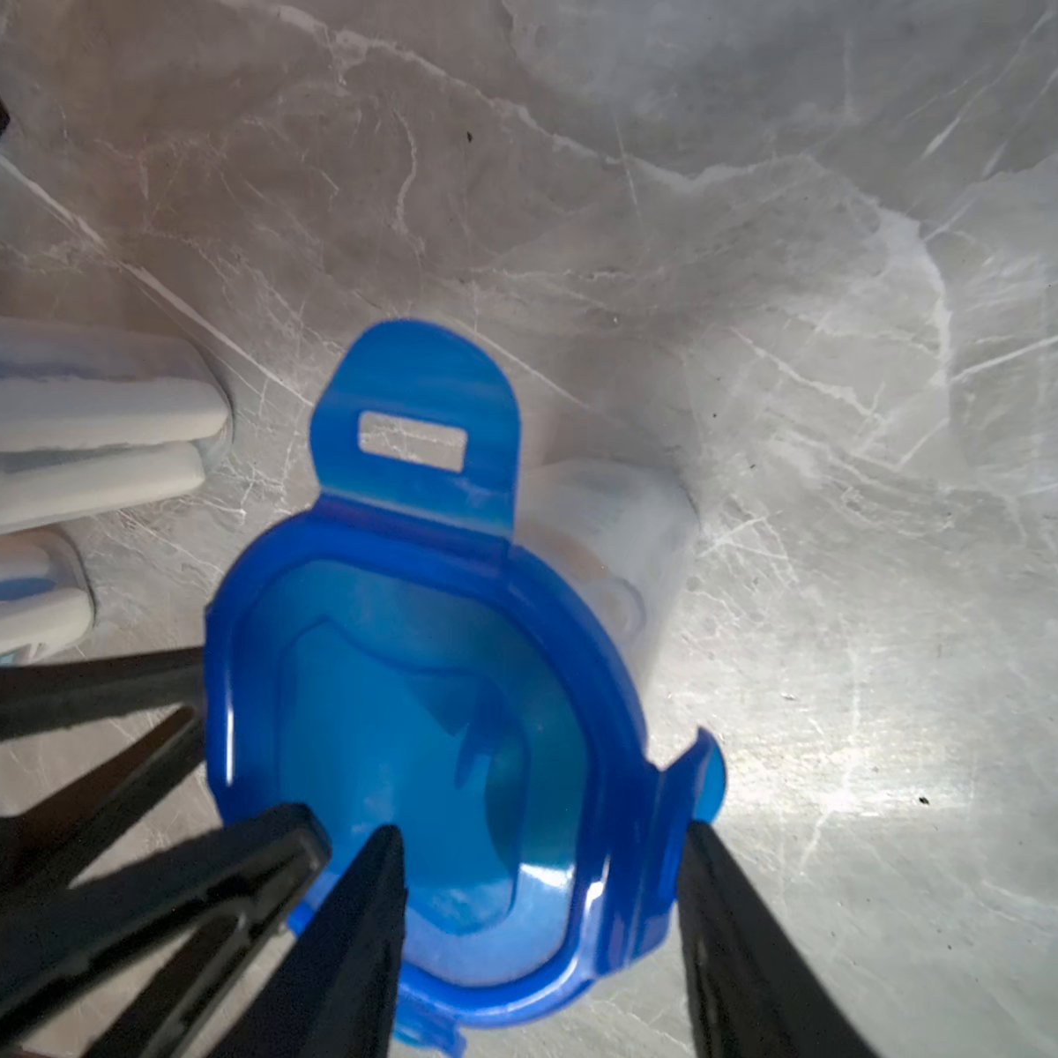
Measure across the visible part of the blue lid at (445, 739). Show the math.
Actual size ≈ 9.0 cm
Edge pixels: (312, 508), (588, 986)
Apparent size = √((588 - 312)² + (986 - 508)²) = 552 px
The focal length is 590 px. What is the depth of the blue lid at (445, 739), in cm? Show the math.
Distance from the camera = focal length × actual size / apparent size = 590 × 9.0 / 552 = 9.6 cm
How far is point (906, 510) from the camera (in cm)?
19.4
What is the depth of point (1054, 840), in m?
0.196
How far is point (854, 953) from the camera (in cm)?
22.6
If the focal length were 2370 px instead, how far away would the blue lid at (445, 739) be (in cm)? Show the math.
Distance from the camera = focal length × actual size / apparent size = 2370 × 9.0 / 552 = 38.6 cm
